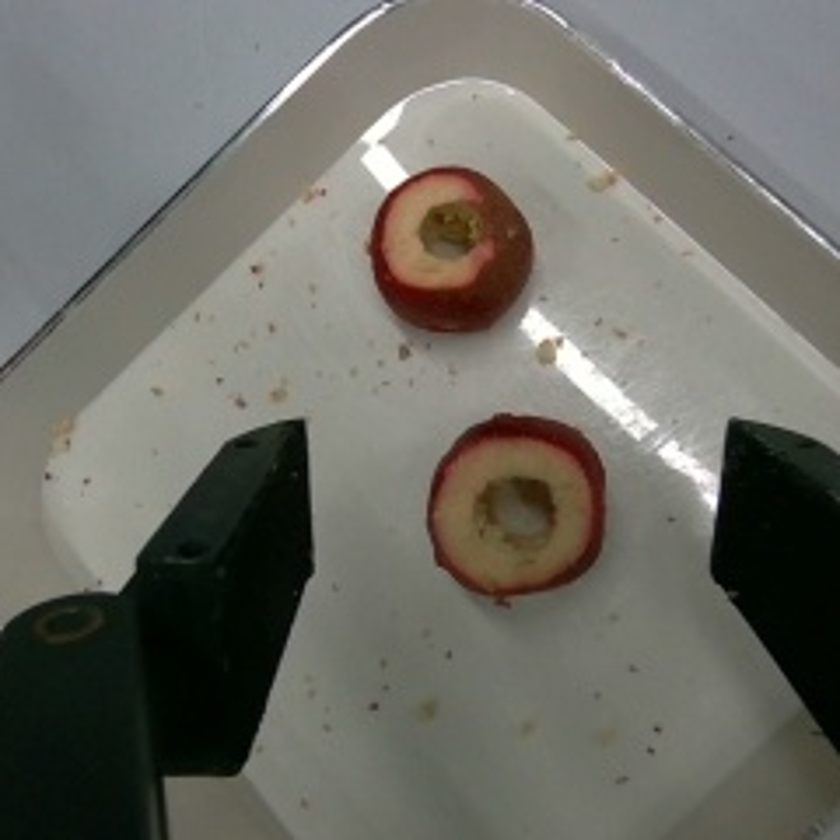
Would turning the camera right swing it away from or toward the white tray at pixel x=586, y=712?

toward

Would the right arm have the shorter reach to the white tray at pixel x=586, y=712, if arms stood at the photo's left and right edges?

yes

